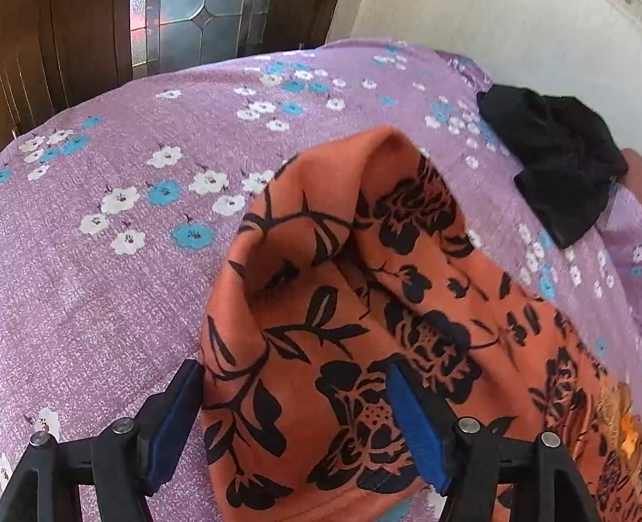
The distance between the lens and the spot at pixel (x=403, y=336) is 15.6 centimeters.
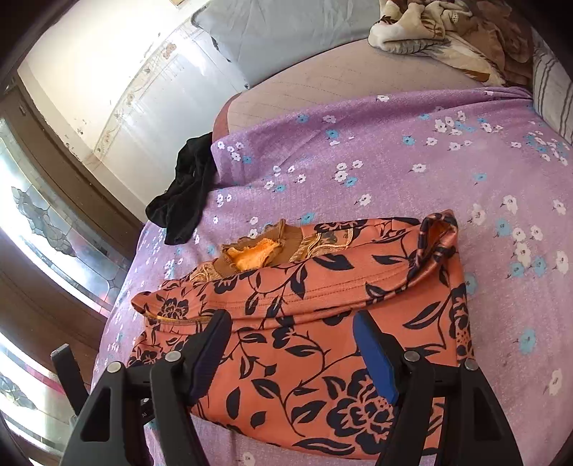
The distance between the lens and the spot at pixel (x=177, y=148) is 80.3 centimeters.
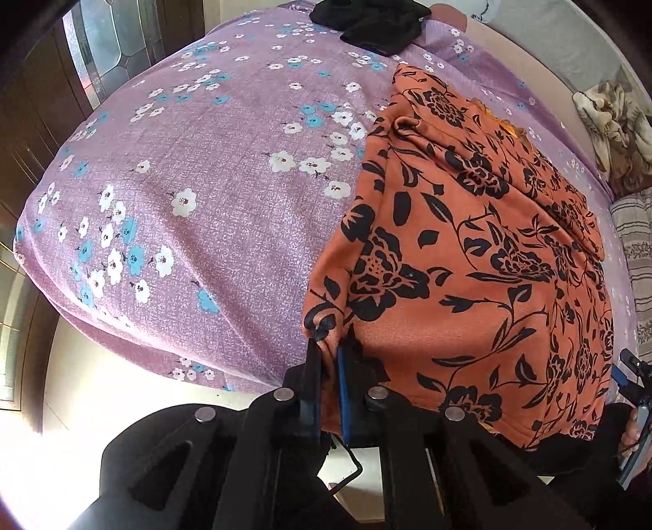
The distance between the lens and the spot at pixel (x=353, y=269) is 14.9 centimeters.
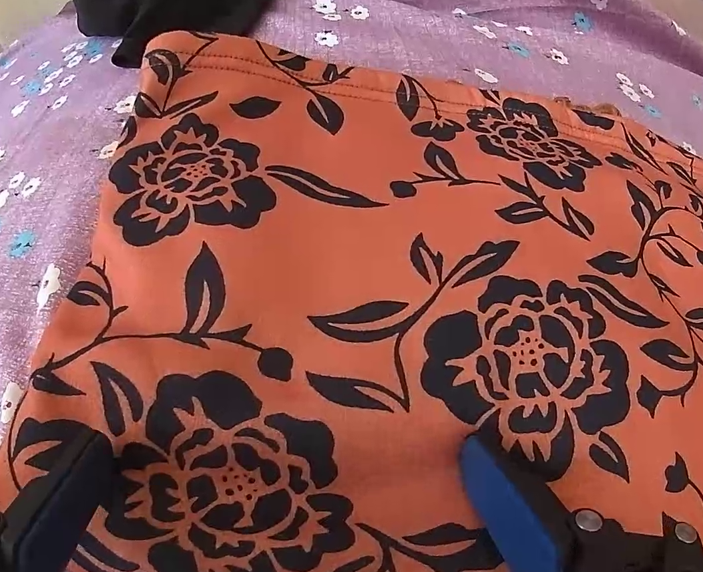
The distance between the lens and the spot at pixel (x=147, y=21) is 29.4 centimeters.
